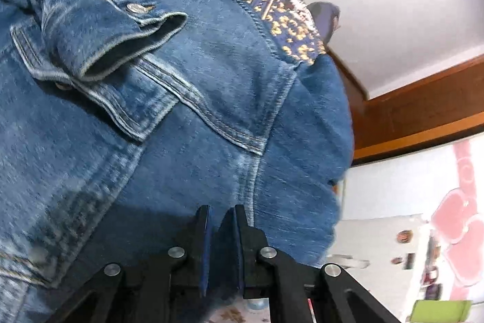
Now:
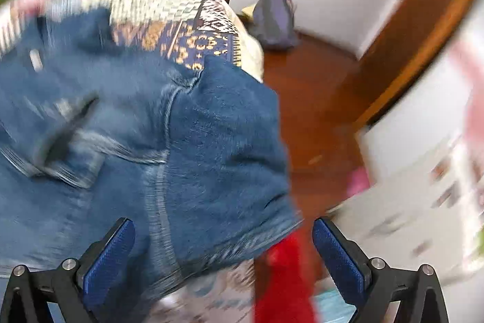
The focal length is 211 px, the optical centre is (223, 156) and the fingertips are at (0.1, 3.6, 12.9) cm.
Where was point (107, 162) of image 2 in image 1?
[177, 114]
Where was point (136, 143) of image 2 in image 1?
[227, 110]
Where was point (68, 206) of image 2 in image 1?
[106, 161]
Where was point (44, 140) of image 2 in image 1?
[102, 39]
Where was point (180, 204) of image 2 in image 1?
[273, 213]
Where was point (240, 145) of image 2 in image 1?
[341, 170]
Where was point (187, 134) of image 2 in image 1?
[299, 132]
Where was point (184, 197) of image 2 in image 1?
[279, 206]
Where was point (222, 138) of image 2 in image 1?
[328, 155]
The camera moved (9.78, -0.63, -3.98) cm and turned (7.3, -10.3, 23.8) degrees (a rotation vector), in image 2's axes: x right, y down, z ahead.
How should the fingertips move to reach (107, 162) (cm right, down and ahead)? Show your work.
Match in image 1: (177, 114)
Lens distortion: too large to triangulate
Depth by eye: about 16.8 cm
Right of the camera: about -10.3 cm
Down from the camera: about 0.5 cm
Offset = (right, down, depth) - fingertips = (-10.3, 0.5, 16.8) - (0.1, 3.6, 12.9) = (-10.4, -3.1, 3.9) cm
Would closing now pinch that exact spot? no
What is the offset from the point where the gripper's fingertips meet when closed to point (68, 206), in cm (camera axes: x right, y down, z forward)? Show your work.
Match in image 1: (106, 161)
Lens distortion: too large to triangulate
Depth by eye: about 13.7 cm
Right of the camera: about -12.8 cm
Down from the camera: about 4.2 cm
Offset = (right, down, depth) - fingertips = (-12.8, 4.2, 13.7) - (0.1, 3.6, 12.9) = (-12.9, 0.6, 0.8) cm
Would closing now pinch that exact spot? no
